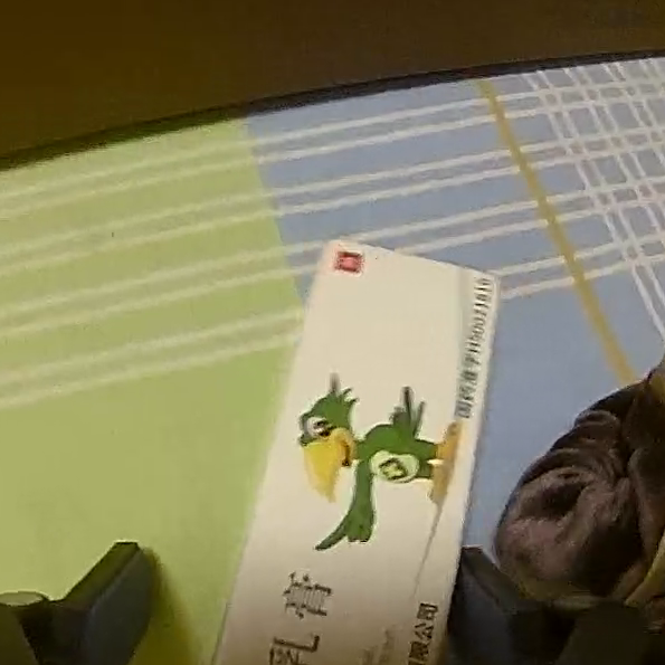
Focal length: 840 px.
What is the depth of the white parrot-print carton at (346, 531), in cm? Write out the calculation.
Physical size ≈ 4.0 cm
Edges: (255, 510), (458, 557)
Size in the image = √((458 - 255)² + (557 - 510)²) = 208 px
Distance = focal length · physical size / size in the image = 840 · 4.0 / 208 = 16.2 cm
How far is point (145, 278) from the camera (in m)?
0.199
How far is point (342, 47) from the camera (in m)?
0.207
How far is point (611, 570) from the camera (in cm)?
13.9
